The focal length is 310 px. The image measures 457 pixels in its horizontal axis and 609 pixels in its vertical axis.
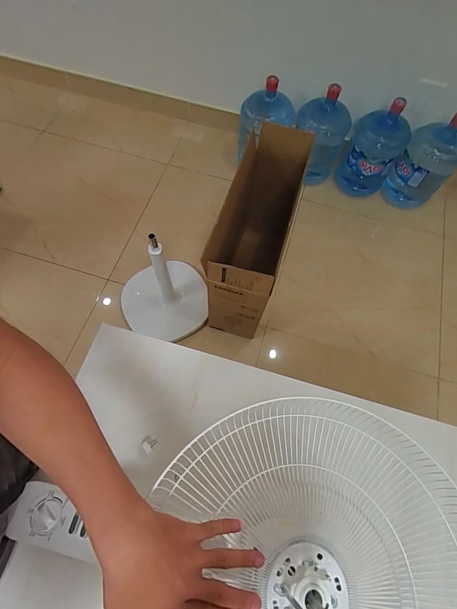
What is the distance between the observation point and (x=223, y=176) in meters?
1.727

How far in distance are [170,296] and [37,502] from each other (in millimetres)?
1008

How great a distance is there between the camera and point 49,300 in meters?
1.437

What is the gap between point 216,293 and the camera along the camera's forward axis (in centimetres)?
105.0

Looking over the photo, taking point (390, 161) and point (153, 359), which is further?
point (390, 161)

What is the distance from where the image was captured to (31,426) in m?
0.310

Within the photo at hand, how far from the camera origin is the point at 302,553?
0.386 metres

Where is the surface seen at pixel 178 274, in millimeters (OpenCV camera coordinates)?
(-237, -142, 1485)

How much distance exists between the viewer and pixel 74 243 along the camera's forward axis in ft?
5.045

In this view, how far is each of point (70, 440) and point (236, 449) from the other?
20.5 cm

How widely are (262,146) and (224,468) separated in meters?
1.131

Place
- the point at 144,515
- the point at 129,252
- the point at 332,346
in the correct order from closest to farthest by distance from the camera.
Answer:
the point at 144,515 → the point at 332,346 → the point at 129,252

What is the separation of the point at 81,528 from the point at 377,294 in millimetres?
1644

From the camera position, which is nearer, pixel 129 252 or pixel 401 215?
pixel 129 252

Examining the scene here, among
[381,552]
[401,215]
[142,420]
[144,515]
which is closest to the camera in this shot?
[144,515]

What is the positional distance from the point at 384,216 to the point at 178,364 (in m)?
1.550

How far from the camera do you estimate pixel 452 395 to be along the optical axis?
1287 millimetres

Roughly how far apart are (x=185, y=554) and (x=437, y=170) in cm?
166.5

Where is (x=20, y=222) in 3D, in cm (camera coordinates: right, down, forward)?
(-103.0, -40.8, 153.6)

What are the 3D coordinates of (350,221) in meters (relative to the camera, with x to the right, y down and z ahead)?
(0.677, -0.464, 1.729)

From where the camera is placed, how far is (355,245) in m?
1.731

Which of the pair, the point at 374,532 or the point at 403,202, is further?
the point at 403,202

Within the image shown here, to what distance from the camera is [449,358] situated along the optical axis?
136.4 centimetres
